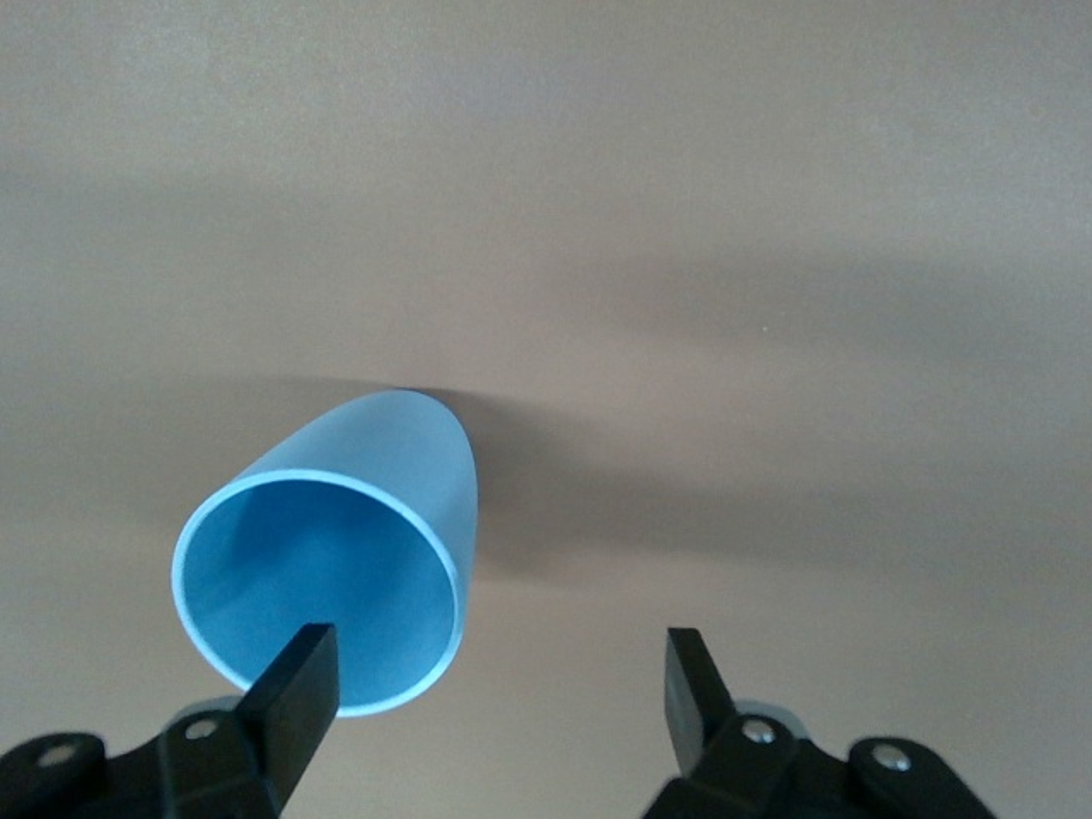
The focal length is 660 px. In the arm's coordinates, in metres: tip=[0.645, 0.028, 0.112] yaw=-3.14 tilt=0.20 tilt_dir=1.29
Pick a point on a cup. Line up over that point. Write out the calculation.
Cup: at (347, 528)
Where the gripper would land: (536, 474)
Gap right in the image ≈ -0.066 m
Gap up in the image ≈ -0.004 m
Image right, in the arm's axes = (cos(yaw), sin(yaw)) = (cos(-3.14), sin(-3.14)) = (-1.000, -0.002)
Image up, in the arm's axes = (-sin(yaw), cos(yaw)) = (0.002, -1.000)
Move = gap right × image right + gap up × image up = -0.066 × (-1.000, -0.002) + (-0.004) × (0.002, -1.000) = (0.066, 0.004) m
Target = tip + move = (0.645, 0.028) + (0.066, 0.004) = (0.711, 0.032) m
Distance to move = √(0.066² + 0.004²) = 0.066 m
Lined up before moving (within 0.02 m)? 0.066 ≥ 0.02, so no
